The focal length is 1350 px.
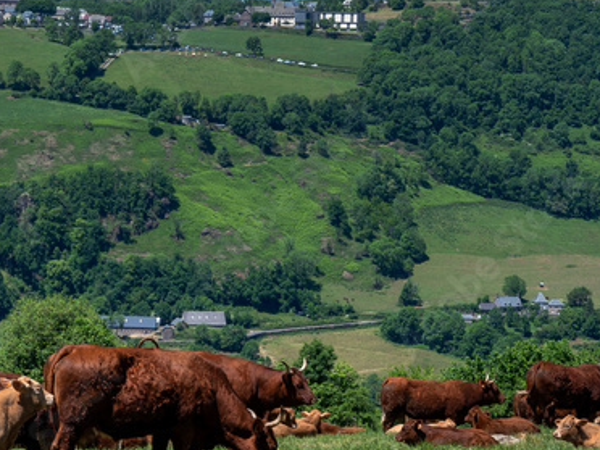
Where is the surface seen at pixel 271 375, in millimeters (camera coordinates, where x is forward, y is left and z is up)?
(30114, 645, -3284)

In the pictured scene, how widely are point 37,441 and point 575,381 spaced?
1735 centimetres

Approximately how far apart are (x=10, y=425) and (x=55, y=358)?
5.94ft

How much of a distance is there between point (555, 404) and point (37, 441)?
17.4 meters

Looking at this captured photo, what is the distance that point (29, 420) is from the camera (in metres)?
21.6

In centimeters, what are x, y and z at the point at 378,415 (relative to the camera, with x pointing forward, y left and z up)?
(7516, -409, -1024)

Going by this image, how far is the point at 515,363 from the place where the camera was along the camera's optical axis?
7626 cm

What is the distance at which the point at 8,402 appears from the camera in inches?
826

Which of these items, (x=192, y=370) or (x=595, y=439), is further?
(x=595, y=439)

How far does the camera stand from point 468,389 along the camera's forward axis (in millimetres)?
38278

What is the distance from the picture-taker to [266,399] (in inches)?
1185

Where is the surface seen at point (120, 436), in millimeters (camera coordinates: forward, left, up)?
(22875, 3031, -3570)

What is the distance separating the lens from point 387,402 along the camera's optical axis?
3801 cm

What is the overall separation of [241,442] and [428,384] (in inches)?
591

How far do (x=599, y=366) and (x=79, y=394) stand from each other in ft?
60.5

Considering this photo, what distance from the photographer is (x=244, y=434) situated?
78.9ft

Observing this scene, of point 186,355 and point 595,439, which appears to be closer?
point 186,355

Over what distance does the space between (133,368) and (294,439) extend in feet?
37.2

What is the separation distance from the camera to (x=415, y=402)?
38121mm

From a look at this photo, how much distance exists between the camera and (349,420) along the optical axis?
227ft
